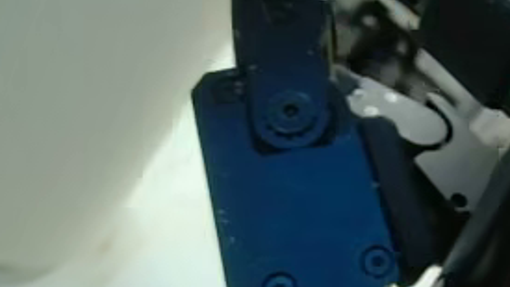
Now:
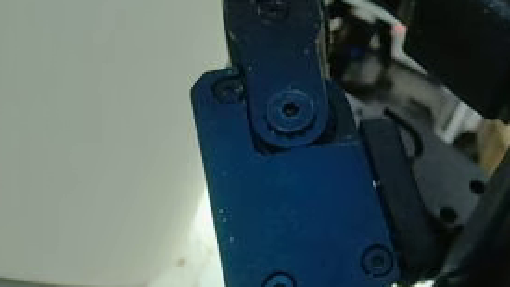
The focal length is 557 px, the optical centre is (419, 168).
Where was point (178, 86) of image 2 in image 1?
[126, 73]
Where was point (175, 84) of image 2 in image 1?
[122, 71]
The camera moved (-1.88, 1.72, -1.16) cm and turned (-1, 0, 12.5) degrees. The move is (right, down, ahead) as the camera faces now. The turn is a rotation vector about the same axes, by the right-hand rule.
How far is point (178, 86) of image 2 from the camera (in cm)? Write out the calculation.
Match in image 1: (126, 73)
Lens distortion: small
Without the rotation = (126, 73) rotated by (1, 0, -12.5) degrees = (111, 129)
Shift in x = 111 - 178 = -67 px
Pixels from centre = 111 - 419 = -308 px
Depth = (focal length × move right - pixels from centre × move ahead) / shift = (557 × (-1.88) - (-308) × (-1.16)) / (-67) = (-1047.16 - 357.28) / (-67) = -1404.44 / (-67) = 21.0 cm
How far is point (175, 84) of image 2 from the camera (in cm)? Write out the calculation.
Match in image 1: (122, 71)
Lens distortion: small
Without the rotation = (122, 71) rotated by (1, 0, -12.5) degrees = (106, 128)
Shift in x = 106 - 175 = -69 px
Pixels from centre = 106 - 419 = -313 px
Depth = (focal length × move right - pixels from centre × move ahead) / shift = (557 × (-1.88) - (-313) × (-1.16)) / (-69) = (-1047.16 - 363.08) / (-69) = -1410.24 / (-69) = 20.4 cm
